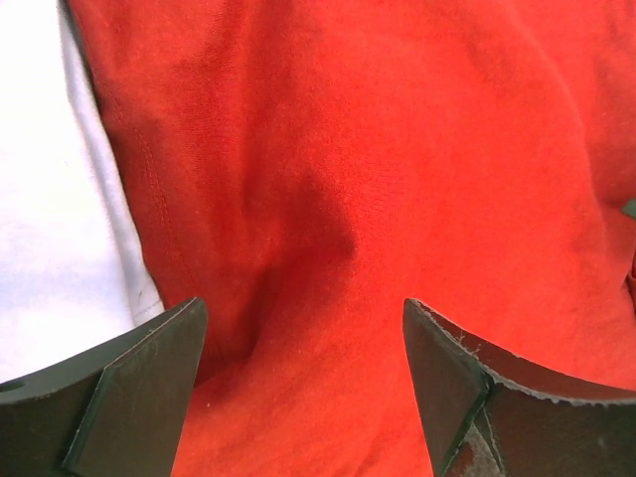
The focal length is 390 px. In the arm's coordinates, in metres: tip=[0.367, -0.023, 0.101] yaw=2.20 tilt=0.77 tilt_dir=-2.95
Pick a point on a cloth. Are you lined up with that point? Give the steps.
Cloth: at (330, 159)
Spot straight below the gripper: (250, 260)
Offset right in the picture ≈ 0.047 m
Offset up in the picture ≈ 0.059 m
Picture right, in the arm's axes = (cos(yaw), sin(yaw)) = (cos(2.20), sin(2.20)) = (-0.589, 0.808)
Picture up, in the arm's axes = (-sin(yaw), cos(yaw)) = (-0.808, -0.589)
Move = offset right × picture right + offset up × picture up = 0.047 × (-0.589, 0.808) + 0.059 × (-0.808, -0.589) = (-0.075, 0.003) m
Goal = tip + move = (0.367, -0.023) + (-0.075, 0.003) = (0.292, -0.020) m
Length of the move = √((-0.075)² + 0.003²) = 0.075 m
Lined up (within 0.02 m)? 0.075 ≥ 0.02, so no
